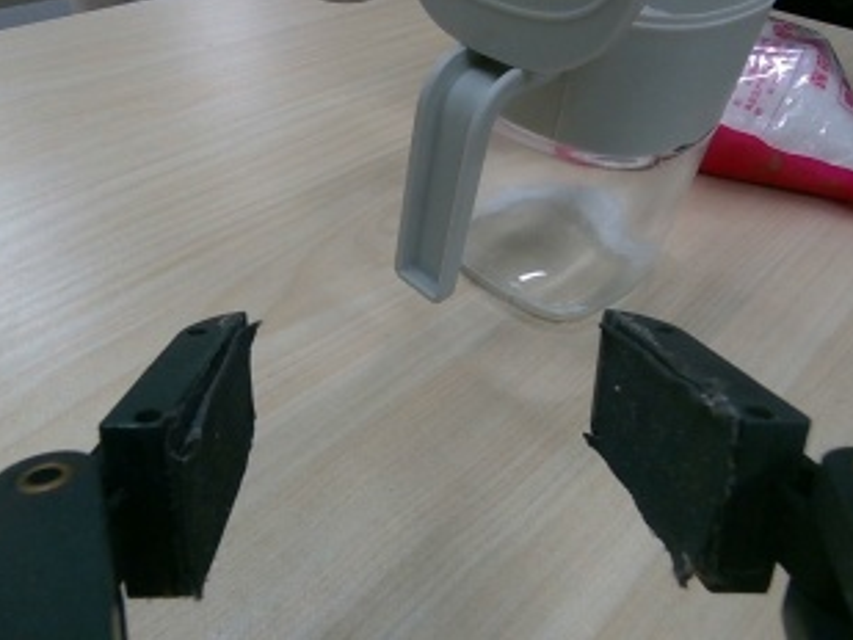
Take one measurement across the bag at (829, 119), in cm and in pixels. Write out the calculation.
True size ≈ 6.0 cm
Opposite edges: (815, 193), (841, 64)
Apparent size = √((841 − 815)² + (193 − 64)²) = 132 px
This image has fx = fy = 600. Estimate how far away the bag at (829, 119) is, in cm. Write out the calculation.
Depth = focal length × true size / apparent size = 600 × 6.0 / 132 = 27.3 cm
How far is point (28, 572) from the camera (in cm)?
5.3
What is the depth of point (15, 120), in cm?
31.6
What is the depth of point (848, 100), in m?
0.27
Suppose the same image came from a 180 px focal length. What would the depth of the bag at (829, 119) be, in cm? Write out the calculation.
Depth = focal length × true size / apparent size = 180 × 6.0 / 132 = 8.2 cm
